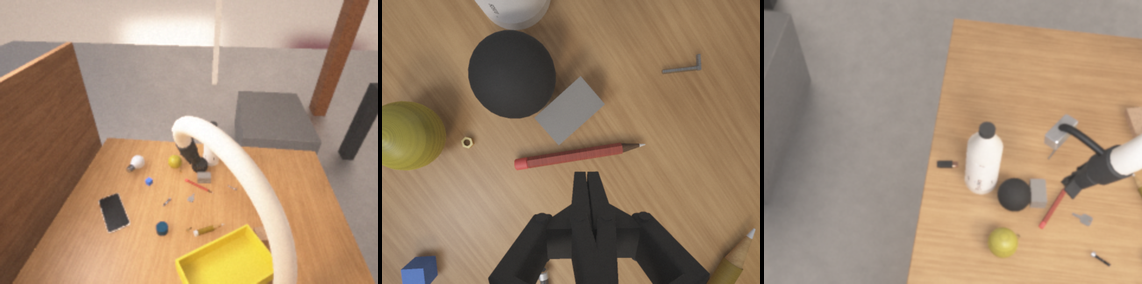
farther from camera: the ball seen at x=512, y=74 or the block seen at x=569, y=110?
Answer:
My answer is the block.
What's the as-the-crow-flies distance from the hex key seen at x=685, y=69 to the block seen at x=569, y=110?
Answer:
roughly 0.116m
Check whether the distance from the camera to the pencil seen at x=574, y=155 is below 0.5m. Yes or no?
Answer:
yes
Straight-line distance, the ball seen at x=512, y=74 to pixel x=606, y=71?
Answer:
Straight line: 0.099m.
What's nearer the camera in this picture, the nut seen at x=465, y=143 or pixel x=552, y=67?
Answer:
The closer one is pixel x=552, y=67.
